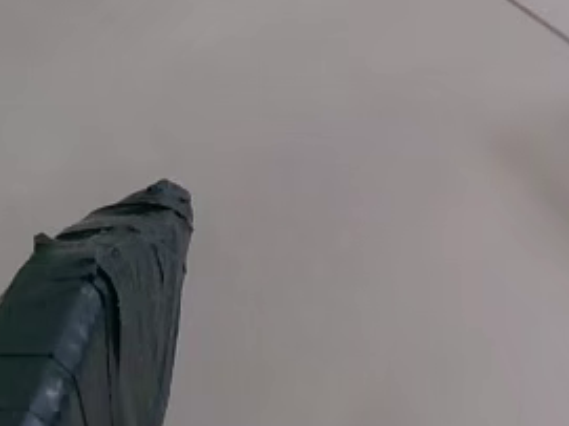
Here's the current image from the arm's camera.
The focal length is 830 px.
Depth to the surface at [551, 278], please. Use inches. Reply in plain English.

That's 8 inches.

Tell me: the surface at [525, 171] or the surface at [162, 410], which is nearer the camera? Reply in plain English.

The surface at [162, 410] is closest.

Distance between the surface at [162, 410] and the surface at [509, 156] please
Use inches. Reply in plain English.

I'd say 7 inches.

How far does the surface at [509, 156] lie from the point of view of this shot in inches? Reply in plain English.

The depth is 9 inches.

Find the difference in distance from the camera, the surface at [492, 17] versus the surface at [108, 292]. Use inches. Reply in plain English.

Depth difference is 7 inches.

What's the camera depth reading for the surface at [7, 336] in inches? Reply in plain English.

Depth: 3 inches.

